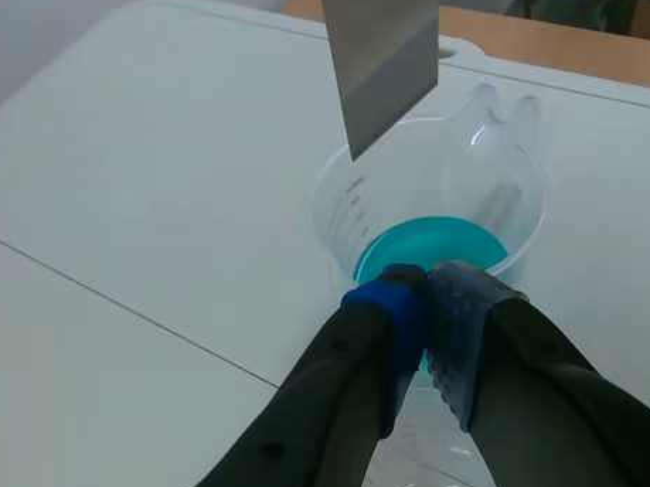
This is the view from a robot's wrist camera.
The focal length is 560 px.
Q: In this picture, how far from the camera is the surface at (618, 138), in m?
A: 0.324 m
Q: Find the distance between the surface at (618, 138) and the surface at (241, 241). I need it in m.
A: 0.237 m
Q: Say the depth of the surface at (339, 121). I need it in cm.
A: 39.3 cm
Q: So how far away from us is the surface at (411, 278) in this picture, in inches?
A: 4.8 in
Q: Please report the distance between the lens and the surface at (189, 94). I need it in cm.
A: 44.8 cm
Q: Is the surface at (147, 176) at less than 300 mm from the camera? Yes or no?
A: no
